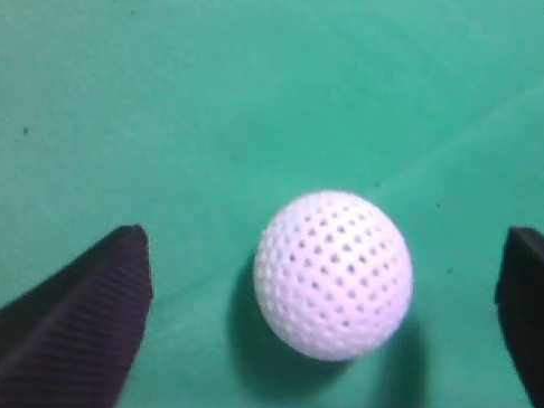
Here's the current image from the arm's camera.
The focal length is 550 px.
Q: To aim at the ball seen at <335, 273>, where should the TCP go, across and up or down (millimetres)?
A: right: 1 mm, down: 2 mm
